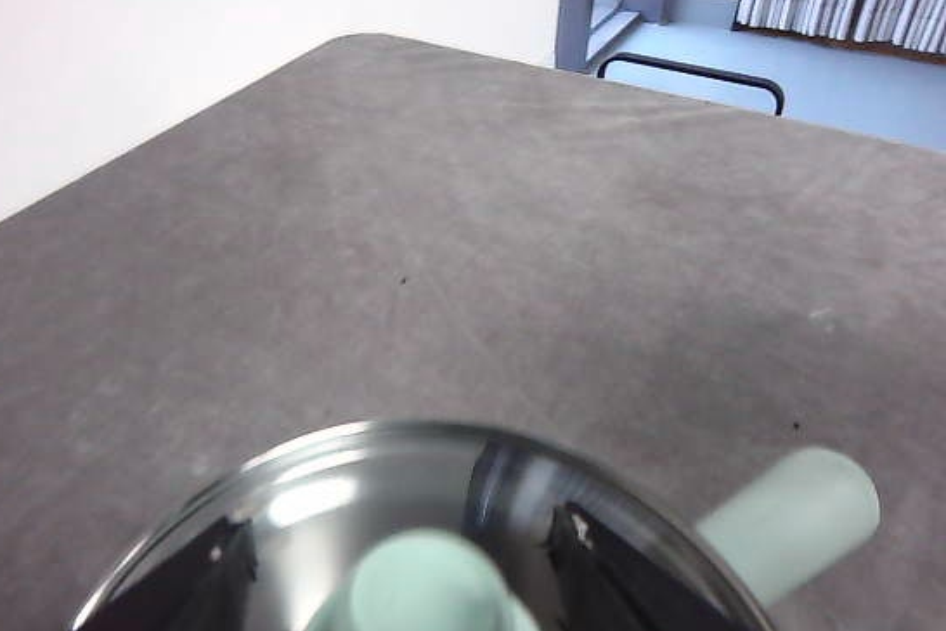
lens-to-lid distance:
133 mm
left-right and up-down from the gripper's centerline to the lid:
right: 2 mm, then down: 19 mm
